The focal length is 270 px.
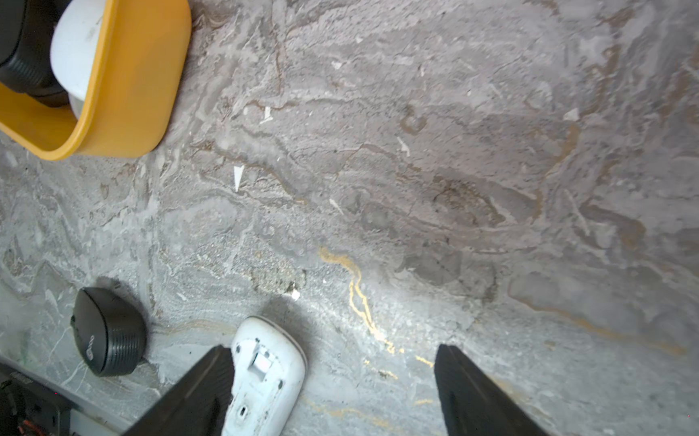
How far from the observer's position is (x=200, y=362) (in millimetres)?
82

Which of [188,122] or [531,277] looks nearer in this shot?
[531,277]

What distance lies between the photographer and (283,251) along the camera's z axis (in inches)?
7.57

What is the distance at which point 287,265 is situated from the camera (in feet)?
0.629

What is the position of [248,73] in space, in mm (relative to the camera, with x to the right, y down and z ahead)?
(-77, -102, 197)

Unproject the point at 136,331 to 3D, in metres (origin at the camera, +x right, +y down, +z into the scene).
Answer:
(-0.186, 0.092, 0.231)

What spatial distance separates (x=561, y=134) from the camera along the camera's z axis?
13.8 centimetres

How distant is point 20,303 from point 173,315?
0.883 feet

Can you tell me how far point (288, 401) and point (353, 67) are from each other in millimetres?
205

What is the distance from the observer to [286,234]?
0.191 metres

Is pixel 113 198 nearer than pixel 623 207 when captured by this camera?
No

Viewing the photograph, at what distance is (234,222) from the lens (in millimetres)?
206

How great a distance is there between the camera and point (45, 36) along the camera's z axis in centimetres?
22.0

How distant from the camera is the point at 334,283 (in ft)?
0.593

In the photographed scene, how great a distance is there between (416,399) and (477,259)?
86 millimetres

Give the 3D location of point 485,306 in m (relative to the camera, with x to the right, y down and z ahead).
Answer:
(0.073, 0.045, 0.153)

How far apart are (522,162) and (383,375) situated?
140mm

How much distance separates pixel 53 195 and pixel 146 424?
374 millimetres

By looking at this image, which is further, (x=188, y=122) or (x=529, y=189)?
(x=188, y=122)

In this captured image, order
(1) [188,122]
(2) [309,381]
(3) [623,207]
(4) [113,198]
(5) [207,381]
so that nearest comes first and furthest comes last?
1. (5) [207,381]
2. (3) [623,207]
3. (2) [309,381]
4. (1) [188,122]
5. (4) [113,198]

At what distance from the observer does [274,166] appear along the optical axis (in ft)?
0.631

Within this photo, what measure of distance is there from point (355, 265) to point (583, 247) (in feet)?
0.384

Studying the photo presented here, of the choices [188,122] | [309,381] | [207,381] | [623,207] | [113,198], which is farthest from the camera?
[113,198]
